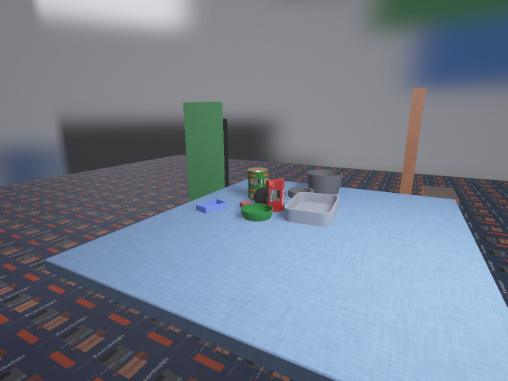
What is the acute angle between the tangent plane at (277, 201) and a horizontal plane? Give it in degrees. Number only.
90
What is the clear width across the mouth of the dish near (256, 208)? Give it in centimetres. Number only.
9
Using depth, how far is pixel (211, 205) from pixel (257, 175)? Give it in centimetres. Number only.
19
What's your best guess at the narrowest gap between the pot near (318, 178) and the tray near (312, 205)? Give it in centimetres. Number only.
11
